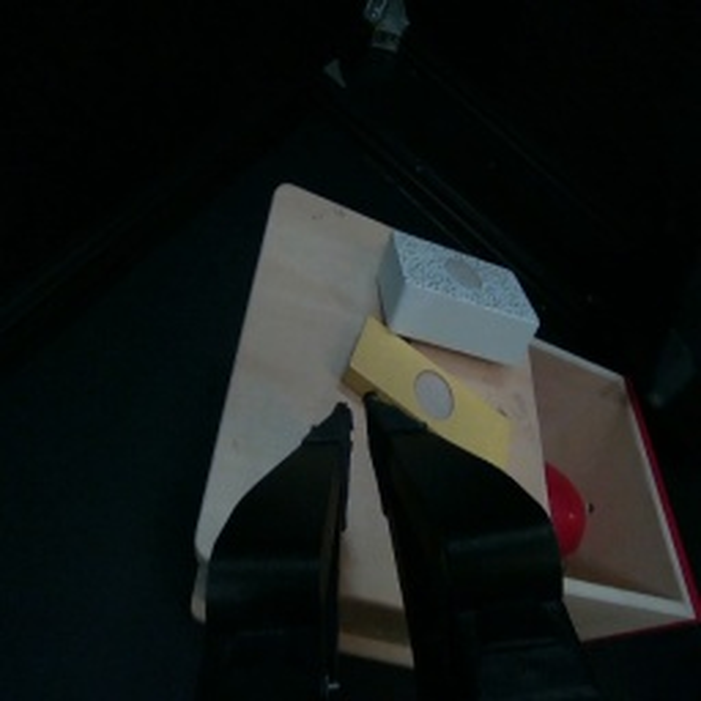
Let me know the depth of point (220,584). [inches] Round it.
Its depth is about 3 inches.
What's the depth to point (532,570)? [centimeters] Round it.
Point (532,570) sits about 7 centimeters away.
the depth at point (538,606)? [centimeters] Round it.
I'd say 7 centimeters.
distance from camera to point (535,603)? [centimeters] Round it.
7 centimeters, roughly.
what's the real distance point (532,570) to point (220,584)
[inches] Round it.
I get 2 inches.
